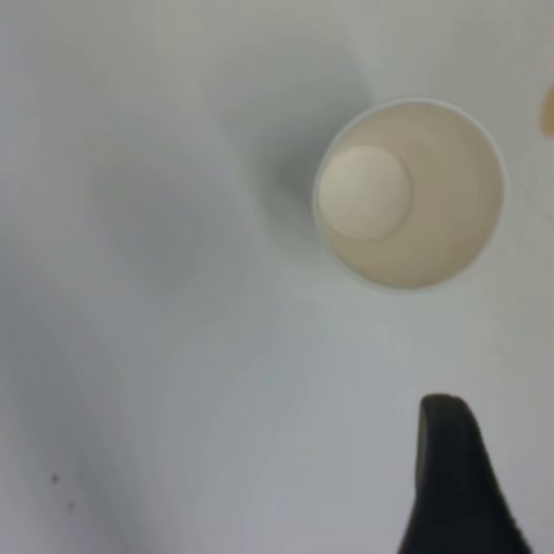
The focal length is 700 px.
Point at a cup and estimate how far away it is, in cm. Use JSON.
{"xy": [409, 191], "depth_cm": 44.4}
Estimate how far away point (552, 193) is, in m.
0.456
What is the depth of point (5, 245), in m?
0.420
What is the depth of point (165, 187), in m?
0.425
